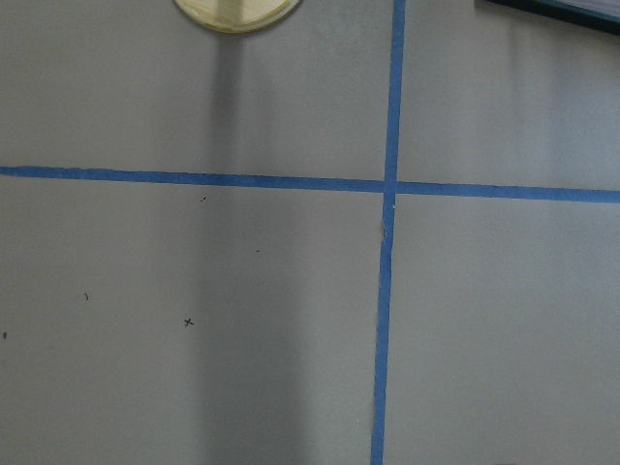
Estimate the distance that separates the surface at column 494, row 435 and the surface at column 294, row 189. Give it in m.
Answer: 0.263 m
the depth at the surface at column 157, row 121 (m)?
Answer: 0.391 m
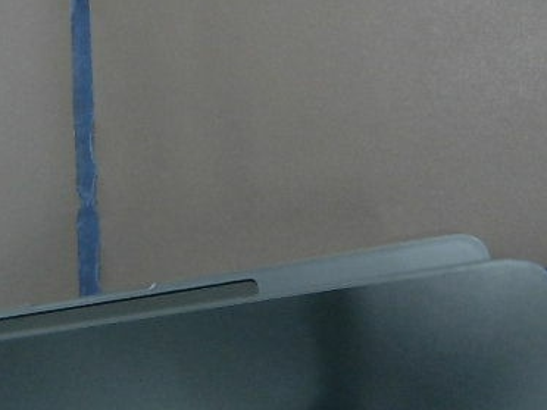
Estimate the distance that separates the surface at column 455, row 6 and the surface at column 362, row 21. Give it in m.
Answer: 0.039 m
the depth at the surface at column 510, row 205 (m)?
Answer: 0.259 m
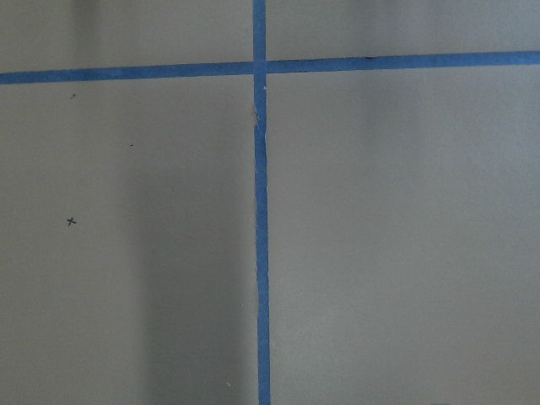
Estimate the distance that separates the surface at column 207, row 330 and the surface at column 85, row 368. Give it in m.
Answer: 0.116 m
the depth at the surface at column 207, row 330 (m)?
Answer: 0.335 m
